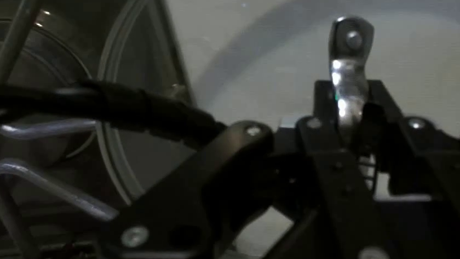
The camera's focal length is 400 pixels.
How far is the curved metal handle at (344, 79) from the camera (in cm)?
15.6
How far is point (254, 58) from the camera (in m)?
0.219
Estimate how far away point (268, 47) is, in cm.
21.6
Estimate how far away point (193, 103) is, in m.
0.232
